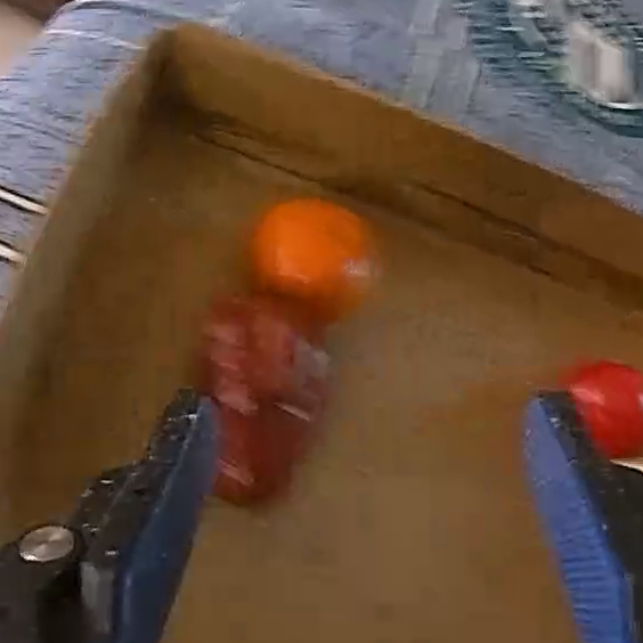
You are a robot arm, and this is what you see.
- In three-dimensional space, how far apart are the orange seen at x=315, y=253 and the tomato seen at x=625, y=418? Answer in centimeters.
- ~9.8 cm
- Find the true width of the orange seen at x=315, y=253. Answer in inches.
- ~1.2 in
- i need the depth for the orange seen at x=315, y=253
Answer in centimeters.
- ~16.6 cm
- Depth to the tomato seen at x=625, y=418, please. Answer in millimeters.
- ~183 mm
